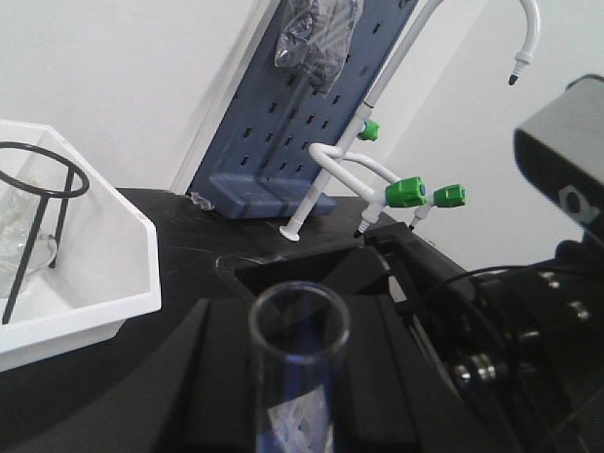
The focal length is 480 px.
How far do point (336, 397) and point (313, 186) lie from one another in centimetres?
80.6

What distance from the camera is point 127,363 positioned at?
43.7 cm

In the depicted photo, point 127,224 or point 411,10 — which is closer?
point 127,224

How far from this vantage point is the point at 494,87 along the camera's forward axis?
1.257 metres

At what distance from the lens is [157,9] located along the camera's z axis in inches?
23.09

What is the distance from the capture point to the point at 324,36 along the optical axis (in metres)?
0.725

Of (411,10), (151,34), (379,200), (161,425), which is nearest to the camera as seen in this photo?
(161,425)

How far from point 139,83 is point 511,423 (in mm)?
597

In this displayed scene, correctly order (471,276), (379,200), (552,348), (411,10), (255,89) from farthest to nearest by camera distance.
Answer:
(411,10)
(255,89)
(379,200)
(471,276)
(552,348)

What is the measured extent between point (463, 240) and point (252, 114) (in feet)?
2.610

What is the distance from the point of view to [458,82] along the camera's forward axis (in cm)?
130.8

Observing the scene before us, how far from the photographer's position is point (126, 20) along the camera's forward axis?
1.853 ft

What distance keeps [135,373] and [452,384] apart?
13.1cm

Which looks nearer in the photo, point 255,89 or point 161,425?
point 161,425

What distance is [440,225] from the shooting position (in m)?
1.386

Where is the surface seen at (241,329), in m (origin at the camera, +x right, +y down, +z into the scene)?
(-0.013, 0.021, 0.100)

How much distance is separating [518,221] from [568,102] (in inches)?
48.98

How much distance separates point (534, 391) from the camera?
0.576 ft

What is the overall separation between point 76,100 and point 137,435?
602 mm

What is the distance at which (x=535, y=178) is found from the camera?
137 millimetres

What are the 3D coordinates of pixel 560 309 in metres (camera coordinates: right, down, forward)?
(0.070, 0.023, 0.134)

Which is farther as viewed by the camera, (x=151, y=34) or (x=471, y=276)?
(x=151, y=34)

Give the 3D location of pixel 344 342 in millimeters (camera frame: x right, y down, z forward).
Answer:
(8, 22, 91)
